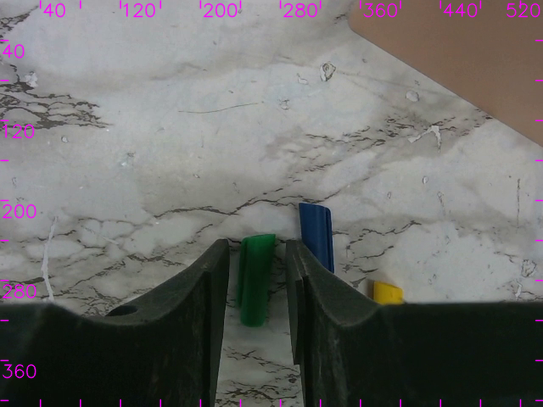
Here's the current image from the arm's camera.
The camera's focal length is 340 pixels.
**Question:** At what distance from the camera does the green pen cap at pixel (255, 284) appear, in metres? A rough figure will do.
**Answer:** About 0.15 meters.

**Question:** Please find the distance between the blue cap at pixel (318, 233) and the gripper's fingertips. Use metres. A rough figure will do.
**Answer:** The fingertips are 0.03 meters from the blue cap at pixel (318, 233).

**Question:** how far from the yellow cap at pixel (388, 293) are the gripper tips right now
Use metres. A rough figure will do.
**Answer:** 0.06 meters, roughly.

